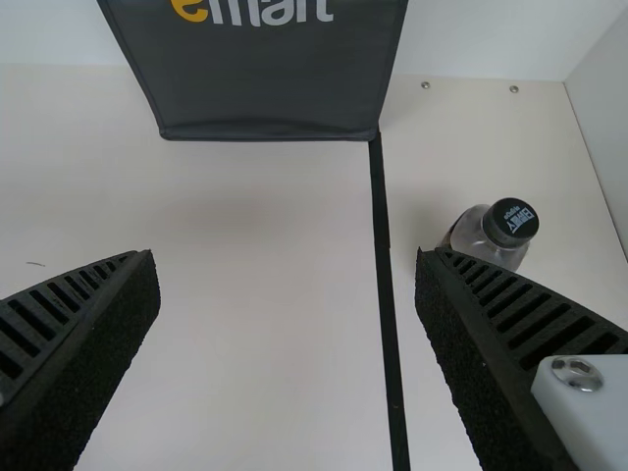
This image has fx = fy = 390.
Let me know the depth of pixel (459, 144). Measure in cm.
54.8

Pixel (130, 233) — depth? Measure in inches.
18.4

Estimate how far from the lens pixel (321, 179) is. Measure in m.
0.512

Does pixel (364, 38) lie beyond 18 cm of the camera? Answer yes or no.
yes

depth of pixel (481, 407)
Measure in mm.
74

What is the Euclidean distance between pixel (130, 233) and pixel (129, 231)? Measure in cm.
0.3

